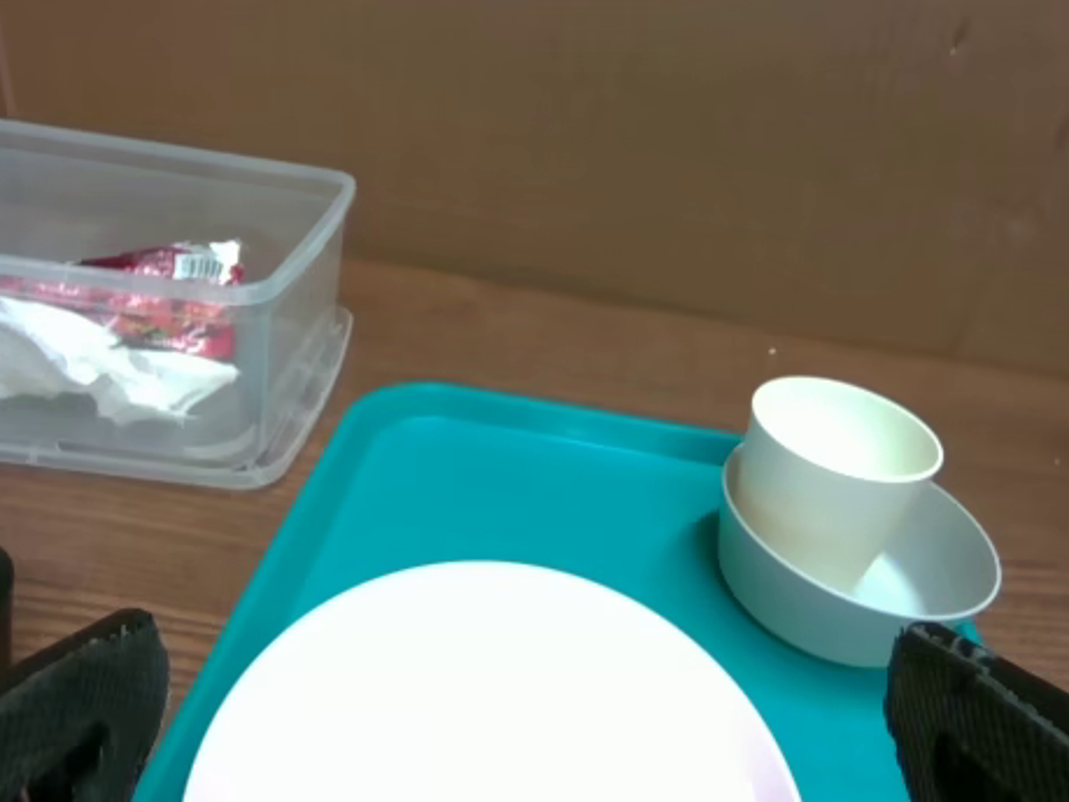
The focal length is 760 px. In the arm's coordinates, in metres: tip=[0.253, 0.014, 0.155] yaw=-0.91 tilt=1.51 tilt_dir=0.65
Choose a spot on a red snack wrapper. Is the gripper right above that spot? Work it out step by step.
Red snack wrapper: at (152, 322)
Spot straight below the gripper: below the picture
Offset right in the picture ≈ -0.148 m
Offset up in the picture ≈ 0.224 m
Picture right, in the arm's axes = (cos(yaw), sin(yaw)) = (cos(-0.91), sin(-0.91)) = (0.614, -0.790)
Picture up, in the arm's axes = (-sin(yaw), cos(yaw)) = (0.790, 0.614)
Move = offset right * picture right + offset up * picture up = -0.148 * (0.614, -0.790) + 0.224 * (0.790, 0.614) = (0.086, 0.254) m
Goal = tip + move = (0.253, 0.014) + (0.086, 0.254) = (0.339, 0.268) m
Length of the move = sqrt(0.086^2 + 0.254^2) = 0.268 m
Lined up (within 0.02 m)? 0.268 >= 0.02, so no
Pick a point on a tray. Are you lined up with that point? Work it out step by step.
Tray: at (464, 474)
Spot straight below the gripper: below the picture
Offset right in the picture ≈ -0.007 m
Offset up in the picture ≈ 0.250 m
Picture right, in the arm's axes = (cos(yaw), sin(yaw)) = (cos(-0.91), sin(-0.91)) = (0.614, -0.790)
Picture up, in the arm's axes = (-sin(yaw), cos(yaw)) = (0.790, 0.614)
Move = offset right * picture right + offset up * picture up = -0.007 * (0.614, -0.790) + 0.250 * (0.790, 0.614) = (0.193, 0.159) m
Goal = tip + move = (0.253, 0.014) + (0.193, 0.159) = (0.446, 0.173) m
Length of the move = sqrt(0.193^2 + 0.159^2) = 0.250 m
Lined up (within 0.02 m)? 0.250 >= 0.02, so no
